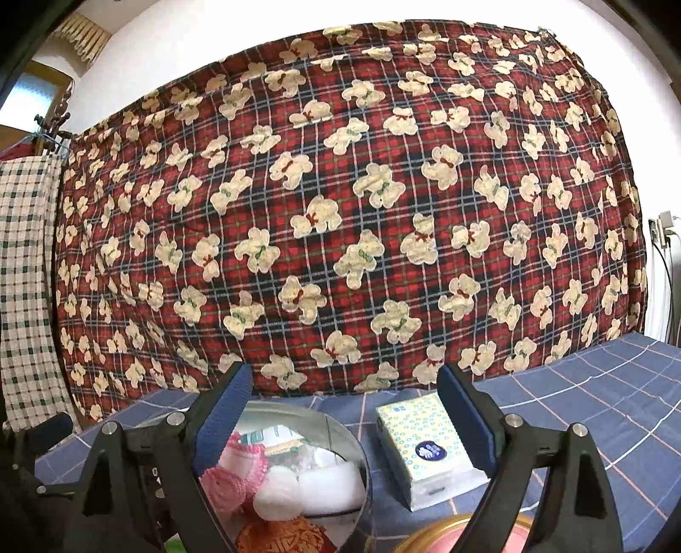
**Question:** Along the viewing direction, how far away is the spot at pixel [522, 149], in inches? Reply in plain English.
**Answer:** About 14.0in from the camera.

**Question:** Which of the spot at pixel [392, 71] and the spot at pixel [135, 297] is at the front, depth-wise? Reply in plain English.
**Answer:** The spot at pixel [392, 71] is closer to the camera.

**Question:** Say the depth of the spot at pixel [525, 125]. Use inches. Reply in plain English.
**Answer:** The camera is 13.6in from the spot at pixel [525, 125].

